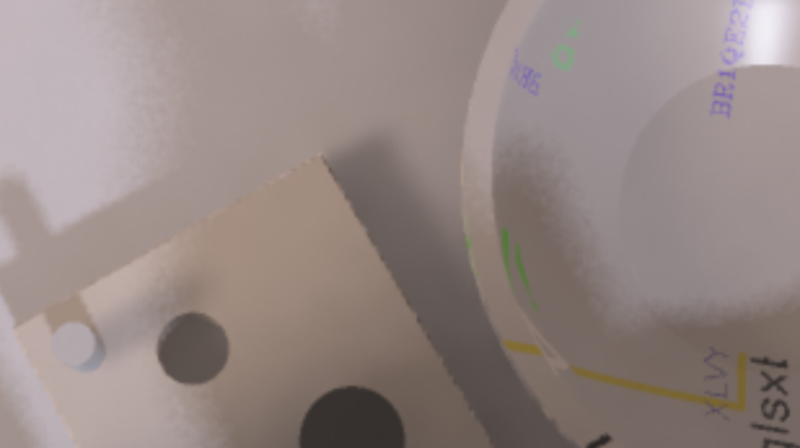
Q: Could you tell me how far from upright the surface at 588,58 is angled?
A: Approx. 50°.
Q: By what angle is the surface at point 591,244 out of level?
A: Approx. 30°.
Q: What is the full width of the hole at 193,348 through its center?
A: Approx. 0.5 inches.
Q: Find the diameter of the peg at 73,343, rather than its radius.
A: Approx. 0.3 inches.
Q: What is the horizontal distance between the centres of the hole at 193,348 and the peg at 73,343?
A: Approx. 0.7 inches.
